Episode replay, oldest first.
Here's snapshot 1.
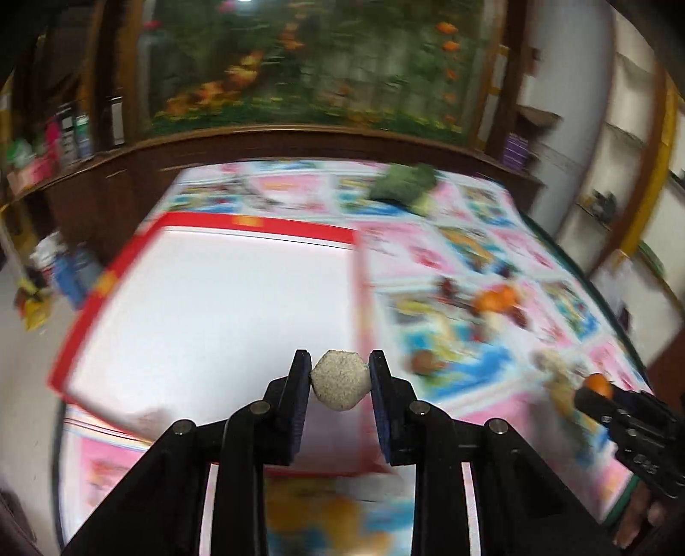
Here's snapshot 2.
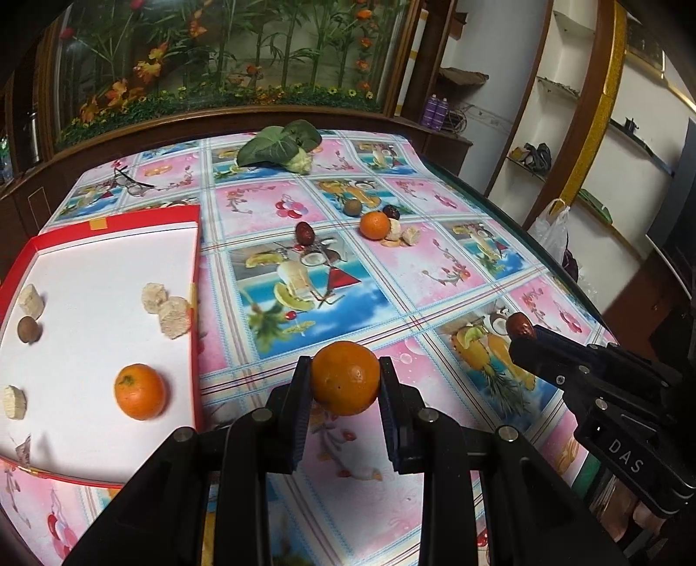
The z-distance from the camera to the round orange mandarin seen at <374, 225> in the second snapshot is 0.270 m.
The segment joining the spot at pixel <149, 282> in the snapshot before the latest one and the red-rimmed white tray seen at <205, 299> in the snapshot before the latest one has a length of 0.073 m.
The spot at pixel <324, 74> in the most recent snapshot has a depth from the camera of 0.962 m.
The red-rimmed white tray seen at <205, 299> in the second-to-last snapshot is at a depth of 0.216 m.
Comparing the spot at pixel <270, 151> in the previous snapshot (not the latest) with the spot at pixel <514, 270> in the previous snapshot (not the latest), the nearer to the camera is the spot at pixel <514, 270> in the previous snapshot (not the latest).
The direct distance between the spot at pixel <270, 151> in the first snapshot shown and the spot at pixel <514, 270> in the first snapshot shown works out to 1.048 m.
